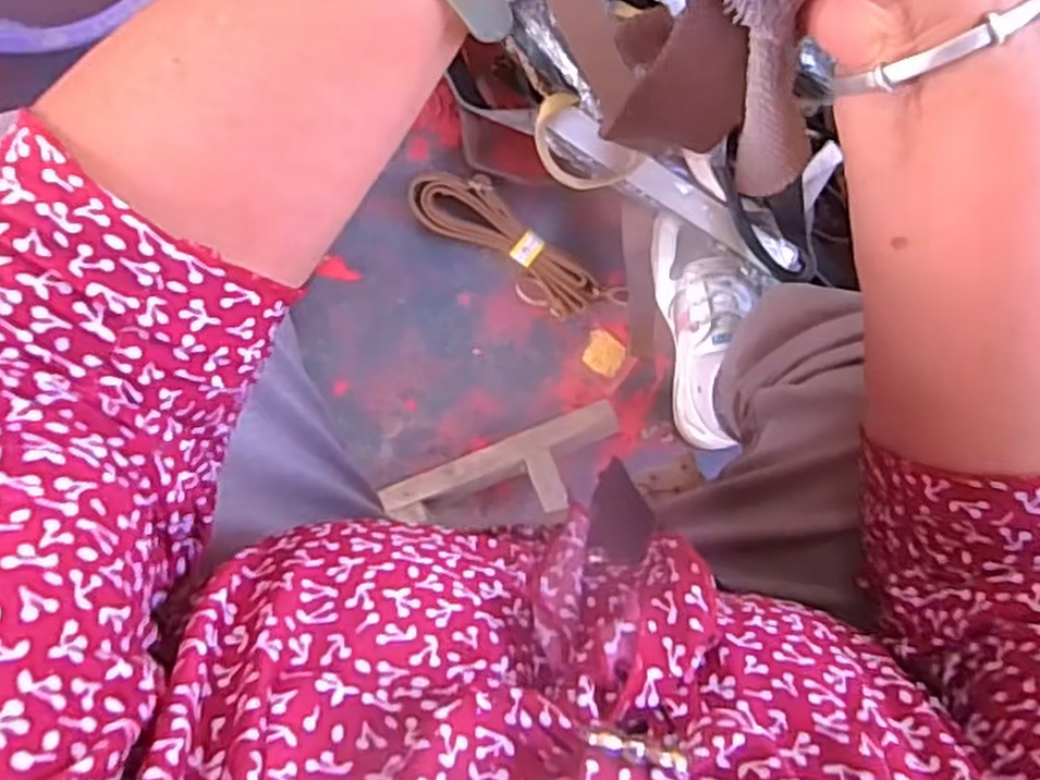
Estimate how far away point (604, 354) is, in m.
0.824
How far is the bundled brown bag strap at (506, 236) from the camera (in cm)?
78.6
